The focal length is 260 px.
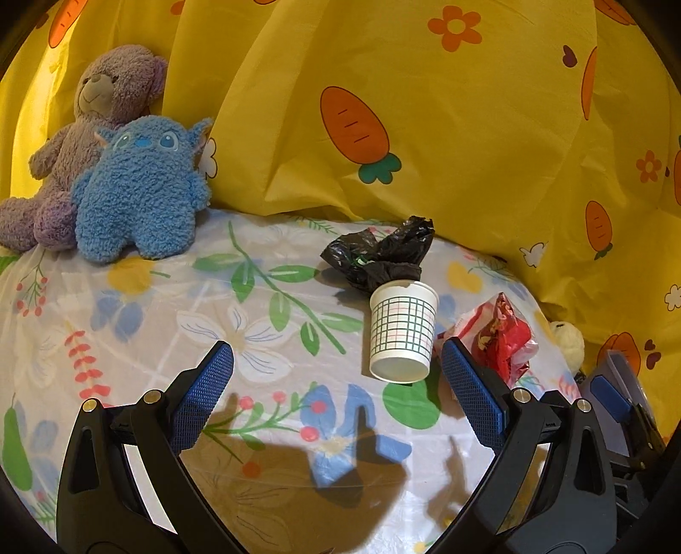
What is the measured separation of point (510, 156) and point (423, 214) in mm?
168

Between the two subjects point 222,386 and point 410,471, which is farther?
point 410,471

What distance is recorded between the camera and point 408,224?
21.9cm

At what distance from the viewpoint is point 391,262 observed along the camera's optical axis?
8.79 inches

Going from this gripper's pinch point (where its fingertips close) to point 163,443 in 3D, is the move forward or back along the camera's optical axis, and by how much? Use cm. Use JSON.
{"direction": "back", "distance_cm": 8.5}

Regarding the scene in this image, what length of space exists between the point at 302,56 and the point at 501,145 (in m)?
0.263

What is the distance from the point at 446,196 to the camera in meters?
0.351

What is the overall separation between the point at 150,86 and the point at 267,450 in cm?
51.0

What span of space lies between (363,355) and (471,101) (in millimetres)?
338

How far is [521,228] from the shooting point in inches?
12.49

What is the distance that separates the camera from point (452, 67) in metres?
0.240

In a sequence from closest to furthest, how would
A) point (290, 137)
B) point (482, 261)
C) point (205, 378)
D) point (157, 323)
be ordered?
1. point (205, 378)
2. point (157, 323)
3. point (290, 137)
4. point (482, 261)

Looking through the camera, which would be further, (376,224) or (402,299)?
(376,224)

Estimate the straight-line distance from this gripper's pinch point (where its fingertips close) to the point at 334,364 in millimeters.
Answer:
103

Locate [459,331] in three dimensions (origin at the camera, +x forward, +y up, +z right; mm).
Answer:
(195, -50, 102)

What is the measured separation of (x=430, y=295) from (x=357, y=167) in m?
0.240

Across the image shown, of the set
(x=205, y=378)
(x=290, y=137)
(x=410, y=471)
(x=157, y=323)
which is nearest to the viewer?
(x=205, y=378)

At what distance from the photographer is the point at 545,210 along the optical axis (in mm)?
281

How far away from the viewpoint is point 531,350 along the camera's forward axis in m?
0.154

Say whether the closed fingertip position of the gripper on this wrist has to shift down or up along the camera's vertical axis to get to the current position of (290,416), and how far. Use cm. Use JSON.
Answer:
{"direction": "down", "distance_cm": 7.6}

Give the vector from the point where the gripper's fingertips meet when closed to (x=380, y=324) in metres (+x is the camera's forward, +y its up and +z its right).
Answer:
(0.087, -0.011, 0.038)

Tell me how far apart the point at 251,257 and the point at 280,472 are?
0.753ft

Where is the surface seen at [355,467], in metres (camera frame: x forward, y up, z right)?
(0.151, -0.144, 0.013)

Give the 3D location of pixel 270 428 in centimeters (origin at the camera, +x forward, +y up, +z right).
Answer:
(16.2, -11.5, -4.9)

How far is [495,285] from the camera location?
0.357m

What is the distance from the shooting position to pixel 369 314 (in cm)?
27.8

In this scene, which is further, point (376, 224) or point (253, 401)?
point (376, 224)
